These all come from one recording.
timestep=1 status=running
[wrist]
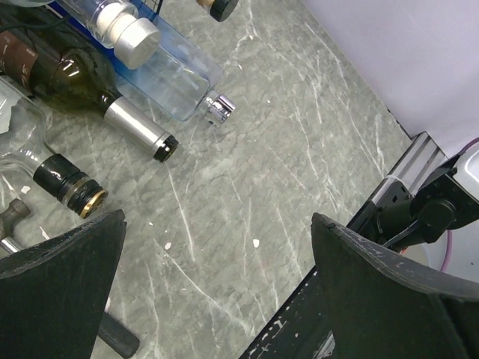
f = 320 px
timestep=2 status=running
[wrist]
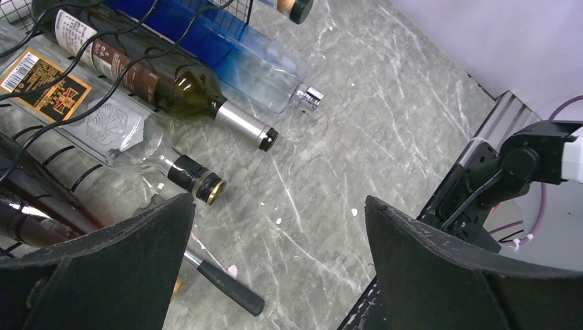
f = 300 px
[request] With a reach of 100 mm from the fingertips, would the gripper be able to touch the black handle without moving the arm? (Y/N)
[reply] N
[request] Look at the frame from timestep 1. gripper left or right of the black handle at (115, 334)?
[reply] right
